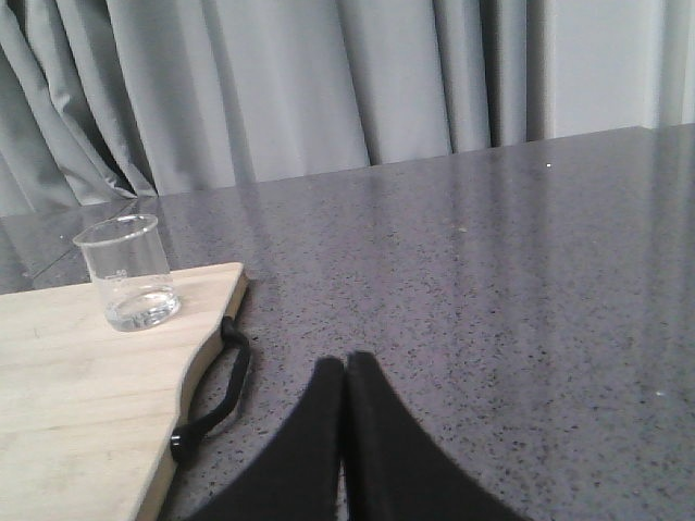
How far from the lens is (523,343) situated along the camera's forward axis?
0.288 m

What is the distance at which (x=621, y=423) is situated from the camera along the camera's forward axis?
225 mm

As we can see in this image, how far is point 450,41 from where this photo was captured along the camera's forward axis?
0.652 meters

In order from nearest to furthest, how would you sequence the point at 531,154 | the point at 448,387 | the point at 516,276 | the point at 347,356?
the point at 448,387 < the point at 347,356 < the point at 516,276 < the point at 531,154

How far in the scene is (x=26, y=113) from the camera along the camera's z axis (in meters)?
0.701

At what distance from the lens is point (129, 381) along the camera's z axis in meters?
0.278

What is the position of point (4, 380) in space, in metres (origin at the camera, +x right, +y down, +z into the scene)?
(-0.189, 0.066, 0.298)

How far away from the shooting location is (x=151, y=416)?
0.813ft

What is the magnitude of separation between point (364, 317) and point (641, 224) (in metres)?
0.235

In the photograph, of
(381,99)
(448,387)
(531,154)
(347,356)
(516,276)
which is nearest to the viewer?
(448,387)

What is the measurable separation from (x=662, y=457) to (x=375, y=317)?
0.171 meters

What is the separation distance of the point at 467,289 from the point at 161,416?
20.1 cm

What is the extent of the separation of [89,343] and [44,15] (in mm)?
490

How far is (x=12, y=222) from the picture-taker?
707mm

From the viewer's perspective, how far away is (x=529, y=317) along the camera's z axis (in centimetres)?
31.1

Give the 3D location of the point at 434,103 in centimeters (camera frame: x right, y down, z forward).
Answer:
(11.2, -20.1, 68.1)

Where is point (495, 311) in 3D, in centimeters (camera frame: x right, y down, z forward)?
(8.9, 3.1, 32.2)

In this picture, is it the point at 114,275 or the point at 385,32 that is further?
the point at 385,32

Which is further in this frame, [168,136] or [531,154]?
[168,136]

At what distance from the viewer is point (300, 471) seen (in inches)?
2.86

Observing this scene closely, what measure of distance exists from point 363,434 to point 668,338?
249 millimetres

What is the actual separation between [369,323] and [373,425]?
246mm

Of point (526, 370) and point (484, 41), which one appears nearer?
point (526, 370)
